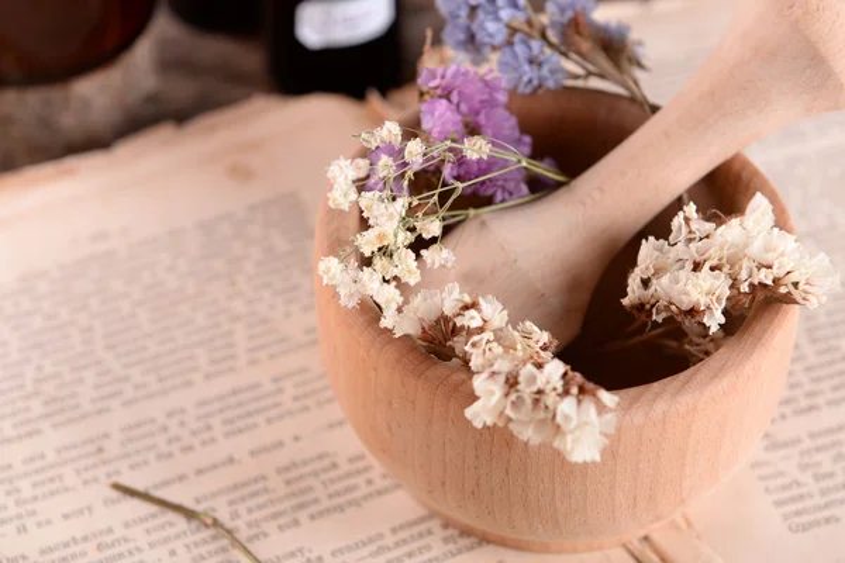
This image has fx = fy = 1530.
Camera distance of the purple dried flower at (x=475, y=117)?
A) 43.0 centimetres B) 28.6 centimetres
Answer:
B) 28.6 centimetres
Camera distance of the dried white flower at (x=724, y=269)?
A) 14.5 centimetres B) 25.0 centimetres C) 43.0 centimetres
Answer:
B) 25.0 centimetres
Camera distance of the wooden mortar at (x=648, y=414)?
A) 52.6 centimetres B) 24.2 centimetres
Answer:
B) 24.2 centimetres
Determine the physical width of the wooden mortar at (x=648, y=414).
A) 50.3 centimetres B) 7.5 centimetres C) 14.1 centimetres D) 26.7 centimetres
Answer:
B) 7.5 centimetres
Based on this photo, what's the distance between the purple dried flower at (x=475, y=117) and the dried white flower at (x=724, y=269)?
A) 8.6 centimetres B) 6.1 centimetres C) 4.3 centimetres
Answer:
B) 6.1 centimetres
